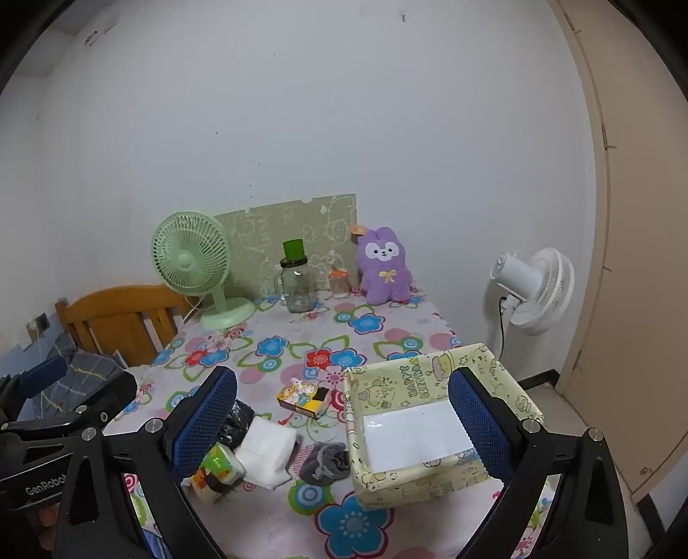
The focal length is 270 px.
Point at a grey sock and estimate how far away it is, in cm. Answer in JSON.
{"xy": [326, 465], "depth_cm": 24.2}
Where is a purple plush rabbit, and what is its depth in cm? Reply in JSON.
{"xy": [381, 255], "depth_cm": 68.9}
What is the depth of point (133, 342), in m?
0.834
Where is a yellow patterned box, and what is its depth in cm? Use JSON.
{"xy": [383, 387], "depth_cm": 32.5}
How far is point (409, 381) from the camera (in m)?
0.326
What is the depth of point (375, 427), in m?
0.324
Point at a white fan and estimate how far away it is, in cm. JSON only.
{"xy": [541, 286], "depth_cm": 62.1}
